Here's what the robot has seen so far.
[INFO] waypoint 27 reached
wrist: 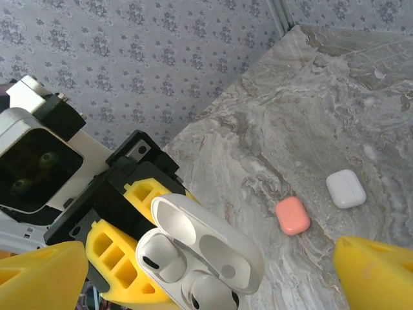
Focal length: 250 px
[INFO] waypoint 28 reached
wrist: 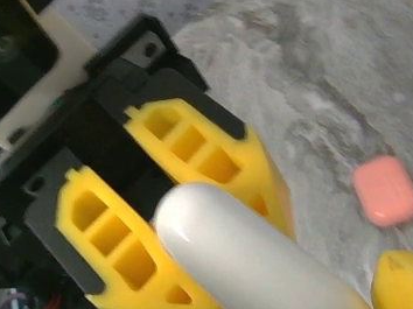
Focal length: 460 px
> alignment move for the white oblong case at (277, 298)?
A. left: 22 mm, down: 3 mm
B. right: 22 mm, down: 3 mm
B
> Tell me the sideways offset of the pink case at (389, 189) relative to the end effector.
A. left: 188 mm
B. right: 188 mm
B
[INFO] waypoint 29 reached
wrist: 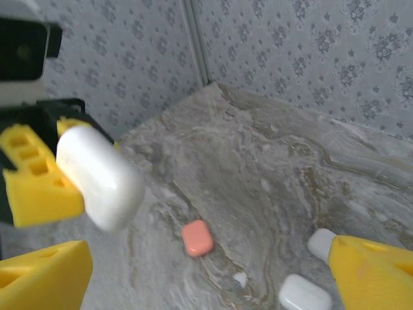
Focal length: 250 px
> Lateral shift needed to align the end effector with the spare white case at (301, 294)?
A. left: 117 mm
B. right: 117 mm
B
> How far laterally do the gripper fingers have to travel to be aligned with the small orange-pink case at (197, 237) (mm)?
Left: 16 mm
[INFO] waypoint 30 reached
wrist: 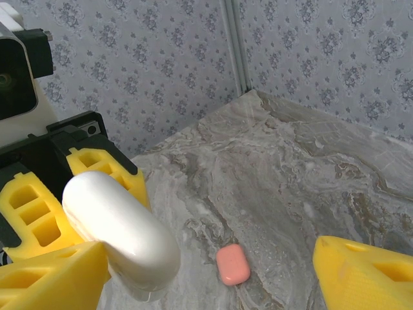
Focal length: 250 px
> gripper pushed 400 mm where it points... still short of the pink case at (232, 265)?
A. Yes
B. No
B
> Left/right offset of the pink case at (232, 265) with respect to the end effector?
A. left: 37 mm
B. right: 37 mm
B
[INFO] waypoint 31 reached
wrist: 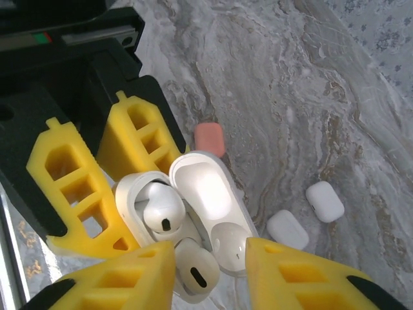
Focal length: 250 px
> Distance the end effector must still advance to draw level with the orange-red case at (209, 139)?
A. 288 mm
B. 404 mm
A
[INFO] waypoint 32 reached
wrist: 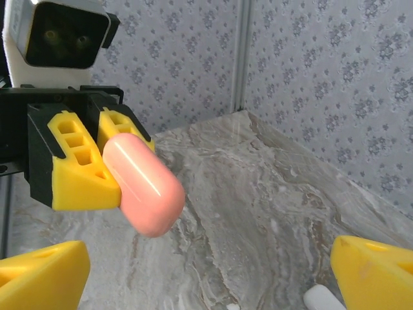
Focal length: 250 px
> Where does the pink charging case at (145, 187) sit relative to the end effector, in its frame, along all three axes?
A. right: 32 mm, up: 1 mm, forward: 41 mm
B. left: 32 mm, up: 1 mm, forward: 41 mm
B
